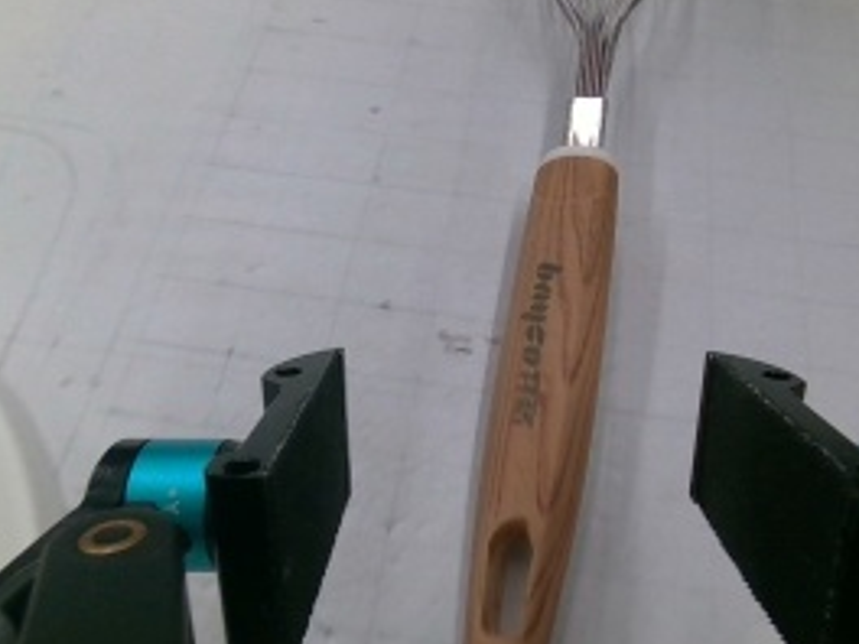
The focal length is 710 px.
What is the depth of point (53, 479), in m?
0.160
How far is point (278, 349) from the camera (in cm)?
17.8
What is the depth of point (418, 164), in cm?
20.5
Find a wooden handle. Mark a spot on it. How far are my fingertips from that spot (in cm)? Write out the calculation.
Where the fingertips would meet: at (516, 417), depth ≈ 11.4 cm
Wooden handle: at (538, 427), depth ≈ 14.8 cm
Ahead = object depth - fingertip depth = 14.8 - 11.4 = 3.4 cm
Right of the fingertips ≈ 0.8 cm
Down from the fingertips ≈ 0.4 cm
Total distance = √(ahead² + right² + down²) = √(3.4² + 0.8² + 0.4²) = 3.5 cm
